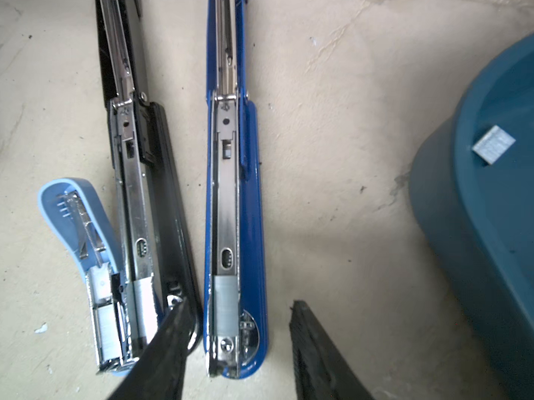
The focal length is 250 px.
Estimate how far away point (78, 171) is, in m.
0.19
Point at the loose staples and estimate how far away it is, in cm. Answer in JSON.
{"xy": [493, 144], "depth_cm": 13.8}
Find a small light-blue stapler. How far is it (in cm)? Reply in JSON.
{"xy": [79, 218], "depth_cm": 15.3}
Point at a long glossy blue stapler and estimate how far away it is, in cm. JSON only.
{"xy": [235, 226], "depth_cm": 13.2}
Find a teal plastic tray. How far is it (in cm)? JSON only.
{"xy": [450, 245], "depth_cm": 10.8}
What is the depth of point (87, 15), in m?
0.21
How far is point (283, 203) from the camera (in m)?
0.16
